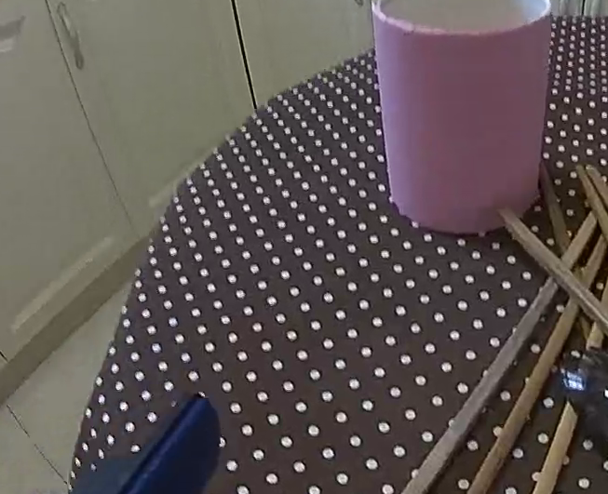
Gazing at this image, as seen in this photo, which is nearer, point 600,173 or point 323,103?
point 600,173

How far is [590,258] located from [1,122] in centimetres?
100.6

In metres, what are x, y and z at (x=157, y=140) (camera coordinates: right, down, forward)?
(-0.329, -0.228, 1.221)

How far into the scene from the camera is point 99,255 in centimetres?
121.4

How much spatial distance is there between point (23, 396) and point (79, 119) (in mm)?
594

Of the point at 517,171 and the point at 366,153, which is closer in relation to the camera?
the point at 517,171

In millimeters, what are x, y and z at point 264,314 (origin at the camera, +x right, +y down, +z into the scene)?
(-18, 30, 254)

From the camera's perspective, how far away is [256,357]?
0.238 meters

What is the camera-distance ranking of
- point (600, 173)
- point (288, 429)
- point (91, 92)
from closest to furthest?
point (288, 429) < point (600, 173) < point (91, 92)

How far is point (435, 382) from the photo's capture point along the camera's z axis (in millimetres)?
212

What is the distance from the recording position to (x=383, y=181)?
304 millimetres

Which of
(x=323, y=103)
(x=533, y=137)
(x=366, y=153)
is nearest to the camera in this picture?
(x=533, y=137)

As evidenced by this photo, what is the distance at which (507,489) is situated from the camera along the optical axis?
17.6 centimetres

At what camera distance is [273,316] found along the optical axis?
25.2cm

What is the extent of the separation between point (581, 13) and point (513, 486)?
737 mm

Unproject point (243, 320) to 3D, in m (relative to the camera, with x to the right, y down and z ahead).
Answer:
(-0.028, 0.032, 0.254)

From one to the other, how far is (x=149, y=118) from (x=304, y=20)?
38.3 centimetres

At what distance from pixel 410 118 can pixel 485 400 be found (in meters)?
0.118

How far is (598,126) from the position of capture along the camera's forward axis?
0.309 m

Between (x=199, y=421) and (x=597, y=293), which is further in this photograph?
(x=597, y=293)

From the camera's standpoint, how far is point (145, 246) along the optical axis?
130.5 centimetres

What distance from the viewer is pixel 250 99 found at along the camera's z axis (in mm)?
1384

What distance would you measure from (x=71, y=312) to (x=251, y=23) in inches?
29.32
